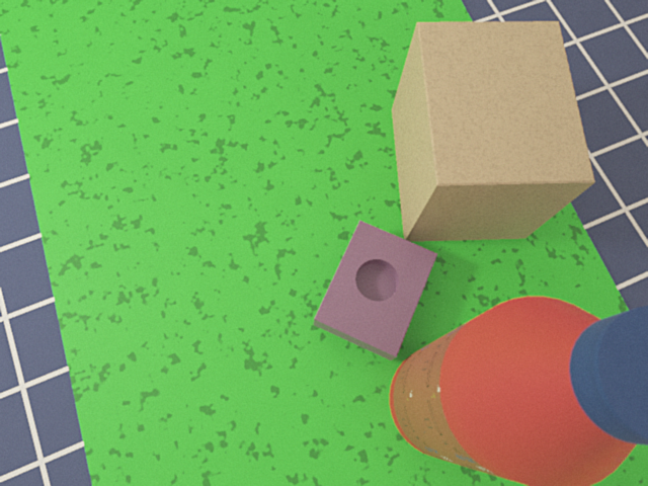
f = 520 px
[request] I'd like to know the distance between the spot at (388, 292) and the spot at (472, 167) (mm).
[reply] 91 mm.
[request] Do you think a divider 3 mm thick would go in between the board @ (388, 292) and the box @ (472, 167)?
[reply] Yes.
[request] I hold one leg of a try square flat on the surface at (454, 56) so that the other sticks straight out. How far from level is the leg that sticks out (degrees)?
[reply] 90°.
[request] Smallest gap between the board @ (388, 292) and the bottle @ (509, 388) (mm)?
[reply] 6 mm.
